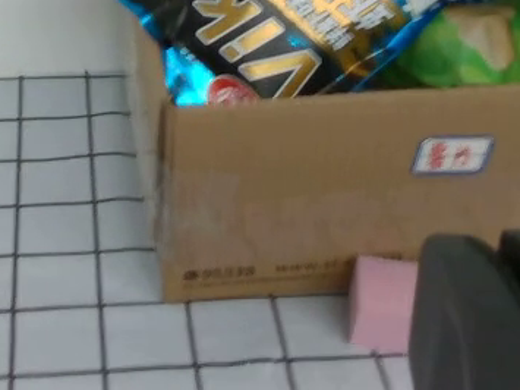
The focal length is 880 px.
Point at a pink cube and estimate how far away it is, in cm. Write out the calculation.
Location: (383, 299)
Endpoints: (375, 349), (386, 260)
Span in the image = sqrt((386 - 375)^2 + (349 - 260)^2) = 90 px
Real span ≈ 4.7 cm
Depth = focal length * real span / span in the image = 880 * 4.7 / 90 = 46.0 cm
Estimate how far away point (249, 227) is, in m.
0.460
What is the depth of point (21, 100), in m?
0.640
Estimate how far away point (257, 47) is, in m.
0.444
